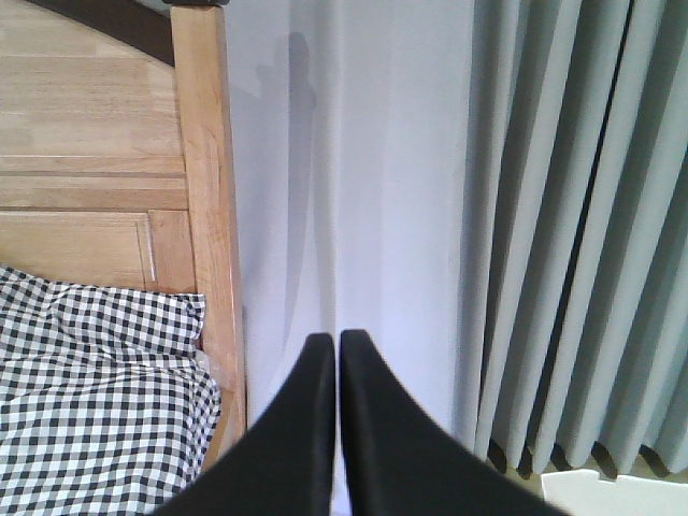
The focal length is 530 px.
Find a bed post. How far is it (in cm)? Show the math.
Pixel: (206, 204)
Edges: (190, 236), (235, 233)
Size in pixels = √((235 - 190)² + (236 - 233)²) = 45 px
True size ≈ 7.0 cm
Depth = focal length × true size / size in pixels = 530 × 7.0 / 45 = 82.4 cm
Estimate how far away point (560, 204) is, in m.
1.038
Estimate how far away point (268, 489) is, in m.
0.063
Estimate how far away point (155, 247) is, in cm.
85.7
